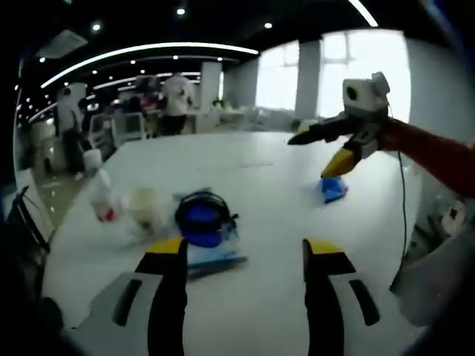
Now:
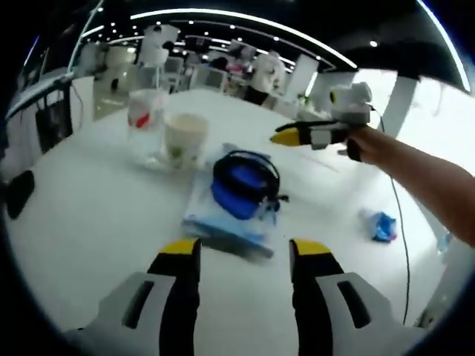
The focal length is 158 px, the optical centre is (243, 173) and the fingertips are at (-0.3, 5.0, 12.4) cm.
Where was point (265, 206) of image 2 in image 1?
[226, 228]
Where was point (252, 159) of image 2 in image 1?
[199, 198]
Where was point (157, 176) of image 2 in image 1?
[138, 248]
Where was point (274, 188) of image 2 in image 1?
[226, 214]
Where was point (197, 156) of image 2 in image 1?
[160, 217]
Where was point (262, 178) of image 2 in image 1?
[213, 209]
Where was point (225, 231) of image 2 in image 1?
[205, 261]
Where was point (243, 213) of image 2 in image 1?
[213, 242]
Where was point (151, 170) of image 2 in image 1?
[132, 245]
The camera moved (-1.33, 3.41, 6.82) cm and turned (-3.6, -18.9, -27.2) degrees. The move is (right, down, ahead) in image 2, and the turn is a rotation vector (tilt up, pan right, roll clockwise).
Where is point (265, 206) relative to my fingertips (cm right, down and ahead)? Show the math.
Same point in image 1: (226, 228)
Lens distortion: too large to triangulate
Depth by eye ≈ 21.7 cm
Right of the camera = (x - centre x) · depth / focal length = (265 - 243) · 21.7 / 158 = 3.0 cm
Down from the camera = (y - centre y) · depth / focal length = (206 - 173) · 21.7 / 158 = 4.5 cm
Offset = (right, down, depth) - fingertips = (3.0, 4.5, 21.7) - (-0.3, 5.0, 12.4) = (3.3, -0.5, 9.3) cm
If I closed now, would that point be between the fingertips? no
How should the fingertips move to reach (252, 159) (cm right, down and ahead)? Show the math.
Same point in image 1: (199, 198)
Lens distortion: small
With the camera's turn undone = (199, 198) rotated by (3.6, 18.9, 27.2) degrees = (247, 177)
Shift in y = 177 - 159 = 18 px
Pixels from centre = 177 - 173 = 4 px
Depth = (focal length · move down - pixels from centre · move ahead) / shift = (158 · 3.41 - 4 · 6.82) / 18 = (538.78 - 27.28) / 18 = 511.5 / 18 = 28.4 cm
Right of the camera = (x - centre x) · depth / focal length = (252 - 243) · 28.4 / 158 = 1.6 cm
Down from the camera = (y - centre y) · depth / focal length = (159 - 173) · 28.4 / 158 = -2.5 cm
Offset = (right, down, depth) - fingertips = (1.6, -2.5, 28.4) - (-0.3, 5.0, 12.4) = (1.9, -7.5, 16.0) cm
If I closed now, would that point be between the fingertips? no
